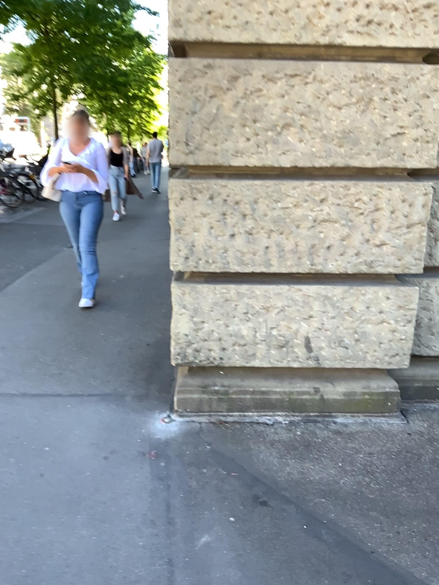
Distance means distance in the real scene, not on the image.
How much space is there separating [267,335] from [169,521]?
3.29ft

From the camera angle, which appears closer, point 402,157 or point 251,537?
point 251,537

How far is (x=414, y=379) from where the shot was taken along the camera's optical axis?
267 centimetres

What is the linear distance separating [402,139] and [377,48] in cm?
41

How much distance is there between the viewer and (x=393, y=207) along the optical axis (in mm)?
2338

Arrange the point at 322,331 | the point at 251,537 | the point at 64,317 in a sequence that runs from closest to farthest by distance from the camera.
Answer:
the point at 251,537 → the point at 322,331 → the point at 64,317

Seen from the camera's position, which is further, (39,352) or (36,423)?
(39,352)

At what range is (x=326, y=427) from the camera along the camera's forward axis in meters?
2.54

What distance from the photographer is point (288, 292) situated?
2451 mm

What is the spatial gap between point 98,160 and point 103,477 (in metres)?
3.03

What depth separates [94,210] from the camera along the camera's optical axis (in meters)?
4.34

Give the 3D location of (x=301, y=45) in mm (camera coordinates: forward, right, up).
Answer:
(2133, 354, 1067)

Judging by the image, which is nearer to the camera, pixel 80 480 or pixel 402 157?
pixel 80 480

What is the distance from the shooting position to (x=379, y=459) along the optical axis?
2301 mm

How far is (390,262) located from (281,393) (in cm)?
88

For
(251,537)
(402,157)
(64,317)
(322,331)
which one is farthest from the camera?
(64,317)

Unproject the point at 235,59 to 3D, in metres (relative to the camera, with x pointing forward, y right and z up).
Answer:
(2.14, 0.07, 1.01)

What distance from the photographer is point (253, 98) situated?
85.8 inches

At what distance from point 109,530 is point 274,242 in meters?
1.42

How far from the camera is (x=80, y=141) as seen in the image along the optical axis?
4.25 meters

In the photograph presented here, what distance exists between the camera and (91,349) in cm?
342

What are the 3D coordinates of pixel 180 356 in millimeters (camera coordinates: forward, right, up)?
(2518, -205, -338)

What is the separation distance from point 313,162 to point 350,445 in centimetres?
137
